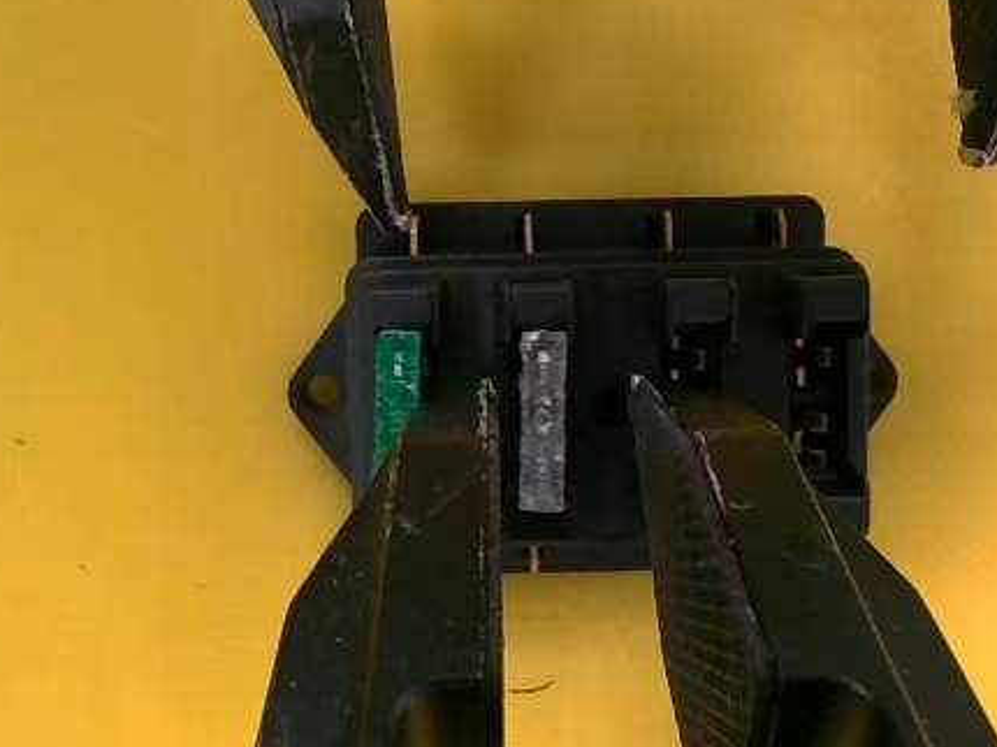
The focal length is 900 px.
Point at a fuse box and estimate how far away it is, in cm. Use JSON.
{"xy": [668, 258], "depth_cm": 11.9}
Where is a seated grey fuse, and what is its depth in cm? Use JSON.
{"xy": [541, 418], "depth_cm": 11.2}
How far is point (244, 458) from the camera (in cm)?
12.4
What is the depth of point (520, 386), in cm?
11.3
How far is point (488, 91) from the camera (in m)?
0.14
